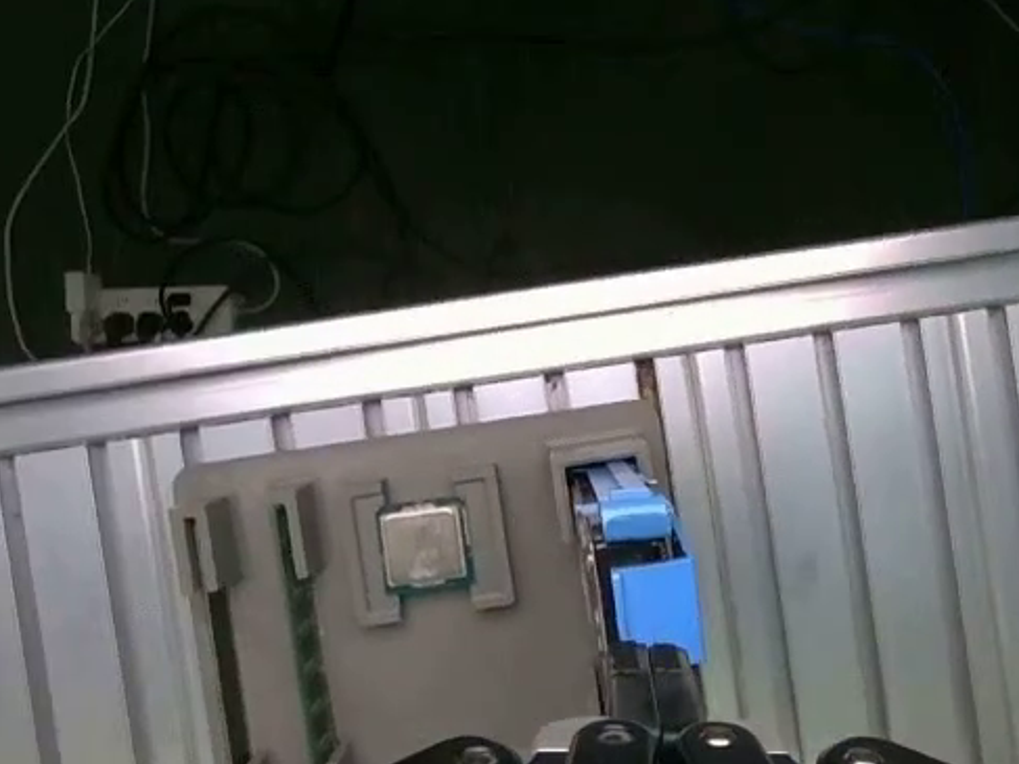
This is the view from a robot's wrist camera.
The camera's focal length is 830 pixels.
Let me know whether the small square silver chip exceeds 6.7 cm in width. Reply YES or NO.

NO.

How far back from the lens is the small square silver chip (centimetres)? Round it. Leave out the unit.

34

